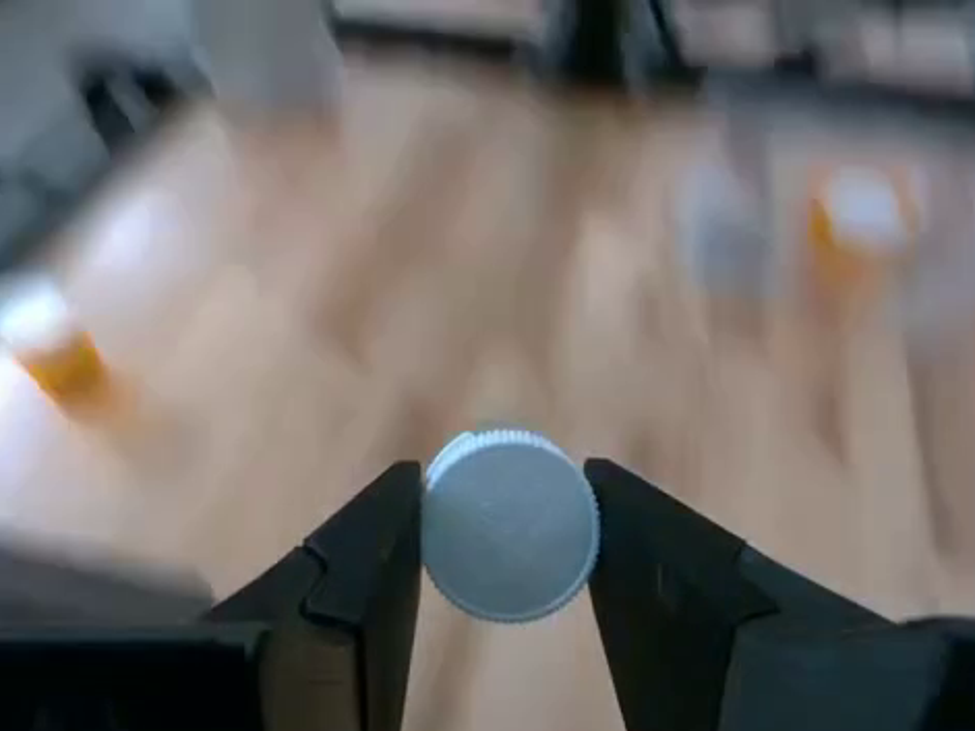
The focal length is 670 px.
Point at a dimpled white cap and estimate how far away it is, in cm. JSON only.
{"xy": [510, 516], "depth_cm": 9.1}
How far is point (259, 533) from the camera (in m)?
0.373
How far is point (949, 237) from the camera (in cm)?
50.6
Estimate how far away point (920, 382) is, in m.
0.425
